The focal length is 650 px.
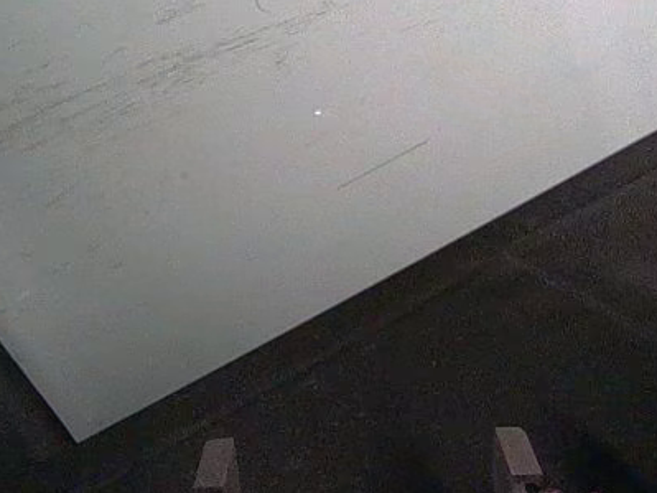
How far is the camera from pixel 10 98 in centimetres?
60.8

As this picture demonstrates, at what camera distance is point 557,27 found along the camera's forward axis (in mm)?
765

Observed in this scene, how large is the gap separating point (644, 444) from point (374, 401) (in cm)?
13.6

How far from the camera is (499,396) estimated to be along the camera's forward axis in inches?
12.95

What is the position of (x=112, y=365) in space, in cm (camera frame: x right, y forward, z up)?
(-24.1, 74.0, -13.2)

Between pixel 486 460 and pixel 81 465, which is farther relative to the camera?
pixel 81 465

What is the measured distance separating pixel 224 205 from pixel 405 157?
21.9cm

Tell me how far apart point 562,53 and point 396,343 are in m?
0.549

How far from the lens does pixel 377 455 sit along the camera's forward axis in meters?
0.327

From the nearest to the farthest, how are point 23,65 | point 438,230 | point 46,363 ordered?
point 23,65
point 46,363
point 438,230

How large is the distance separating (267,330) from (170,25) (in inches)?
14.34

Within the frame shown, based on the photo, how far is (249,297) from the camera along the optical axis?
76.4cm

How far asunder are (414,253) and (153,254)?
0.315m

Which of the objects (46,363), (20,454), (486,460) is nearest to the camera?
(486,460)

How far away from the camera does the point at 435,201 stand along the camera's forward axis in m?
0.799

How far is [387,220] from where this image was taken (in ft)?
2.577

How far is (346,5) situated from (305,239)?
266mm

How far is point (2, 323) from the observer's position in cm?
68.5

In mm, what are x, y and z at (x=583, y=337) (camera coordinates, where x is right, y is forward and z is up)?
(134, 341, -47)

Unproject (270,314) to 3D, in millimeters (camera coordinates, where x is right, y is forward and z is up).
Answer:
(-68, 781, -79)

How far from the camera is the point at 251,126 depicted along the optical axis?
690 millimetres

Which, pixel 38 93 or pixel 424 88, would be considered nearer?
pixel 38 93

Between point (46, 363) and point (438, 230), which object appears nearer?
point (46, 363)
